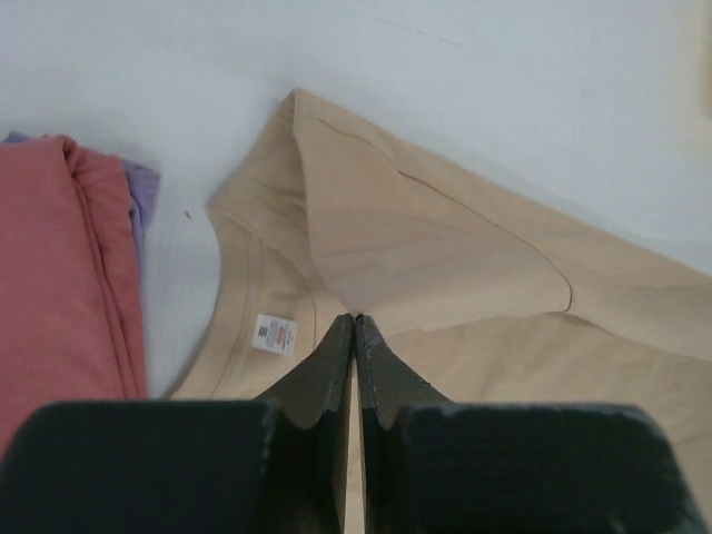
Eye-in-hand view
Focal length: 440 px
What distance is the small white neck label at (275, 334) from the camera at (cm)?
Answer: 31.6
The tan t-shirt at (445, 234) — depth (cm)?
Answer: 32.6
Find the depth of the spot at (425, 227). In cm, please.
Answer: 32.3
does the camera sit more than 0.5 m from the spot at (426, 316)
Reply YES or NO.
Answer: NO
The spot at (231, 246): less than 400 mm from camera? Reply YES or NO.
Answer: YES
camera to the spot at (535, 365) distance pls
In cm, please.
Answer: 35.3
